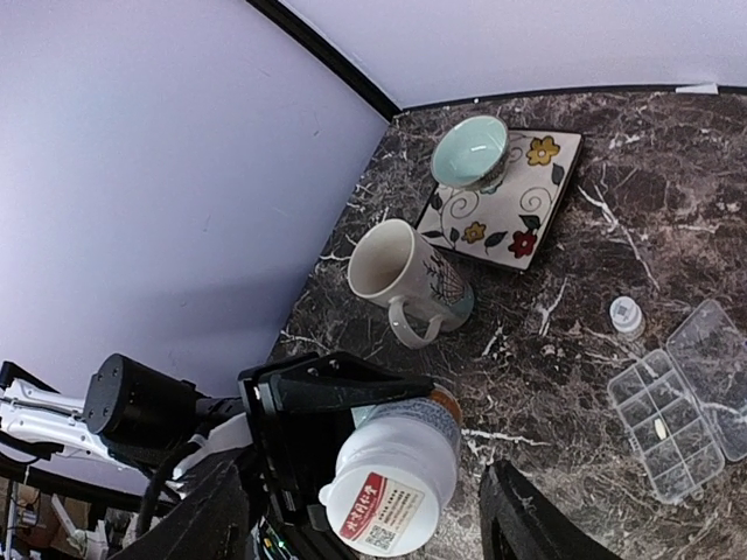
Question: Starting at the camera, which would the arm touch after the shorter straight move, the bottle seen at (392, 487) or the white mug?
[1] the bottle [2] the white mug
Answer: 1

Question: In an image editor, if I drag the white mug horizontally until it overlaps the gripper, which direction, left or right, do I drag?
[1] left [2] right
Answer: 1

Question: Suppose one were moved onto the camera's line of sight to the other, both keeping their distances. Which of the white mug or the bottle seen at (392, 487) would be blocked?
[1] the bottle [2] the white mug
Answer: 2

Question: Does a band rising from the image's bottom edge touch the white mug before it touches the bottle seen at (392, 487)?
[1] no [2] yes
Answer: 1

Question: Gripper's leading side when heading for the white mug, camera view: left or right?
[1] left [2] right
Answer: 2

